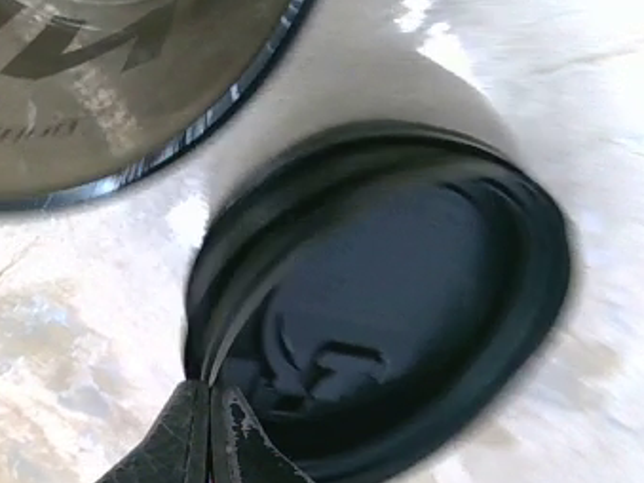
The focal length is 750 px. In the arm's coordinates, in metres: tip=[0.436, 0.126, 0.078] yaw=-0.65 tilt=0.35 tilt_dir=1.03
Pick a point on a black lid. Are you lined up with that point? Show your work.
Black lid: pixel (394, 307)
Going straight down, the gripper lands at: (220, 295)
Error right in the image ≈ 0.044 m
Error up in the image ≈ -0.005 m
Image right, in the arm's axes = (cos(yaw), sin(yaw)) = (cos(-0.65), sin(-0.65)) = (0.796, -0.605)
Image up, in the arm's axes = (-sin(yaw), cos(yaw)) = (0.605, 0.796)
Move = error right × image right + error up × image up = 0.044 × (0.796, -0.605) + (-0.005) × (0.605, 0.796) = (0.032, -0.031) m
Target = tip + move = (0.436, 0.126) + (0.032, -0.031) = (0.468, 0.095) m
Distance to move = √(0.032² + (-0.031)²) = 0.045 m
Lined up (within 0.02 m)? 0.045 ≥ 0.02, so no
